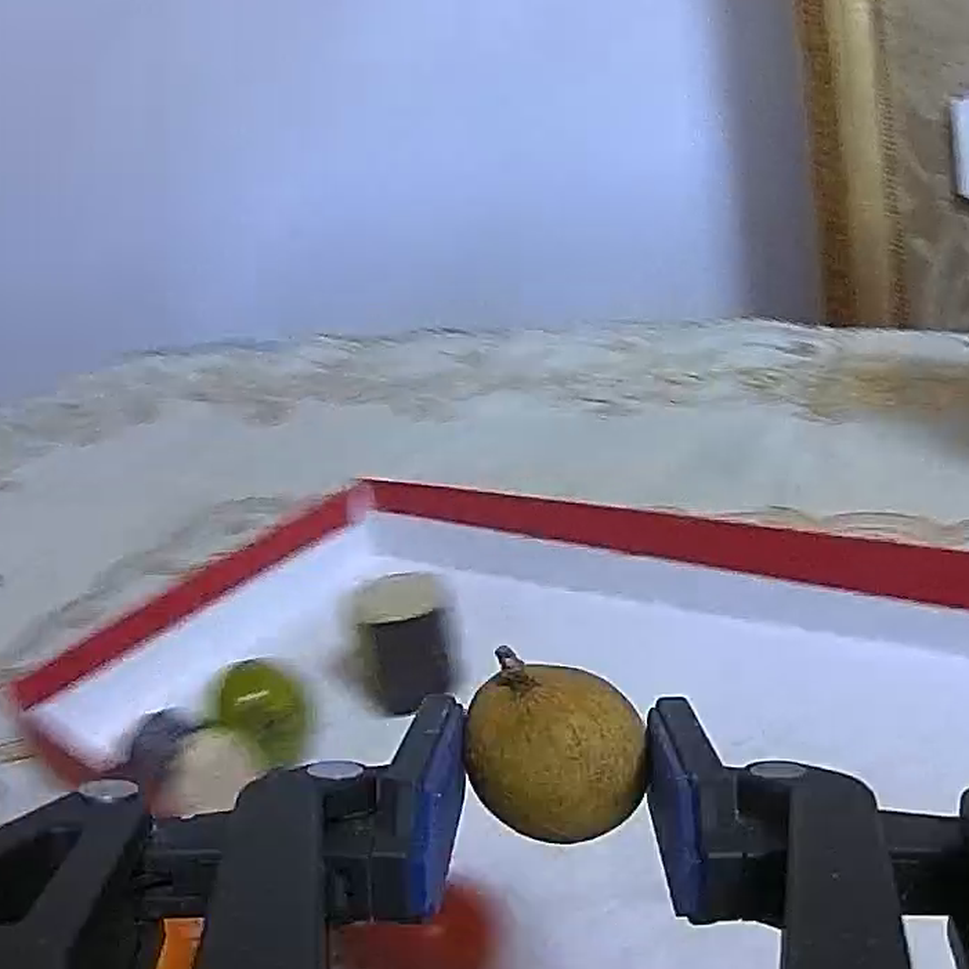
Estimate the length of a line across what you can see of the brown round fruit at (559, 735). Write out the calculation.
Physical size: about 2.3 cm
Edges: (528, 838), (581, 668)
Size in pixels = sqrt((581 - 528)^2 + (838 - 668)^2) = 178 px
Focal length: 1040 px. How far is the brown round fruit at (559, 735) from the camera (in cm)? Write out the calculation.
Distance = focal length * physical size / size in pixels = 1040 * 2.3 / 178 = 13.4 cm
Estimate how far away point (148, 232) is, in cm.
112.6
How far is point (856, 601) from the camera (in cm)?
32.2
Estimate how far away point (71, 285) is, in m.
1.174
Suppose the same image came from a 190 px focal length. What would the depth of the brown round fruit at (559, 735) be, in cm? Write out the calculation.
Distance = focal length * physical size / size in pixels = 190 * 2.3 / 178 = 2.5 cm
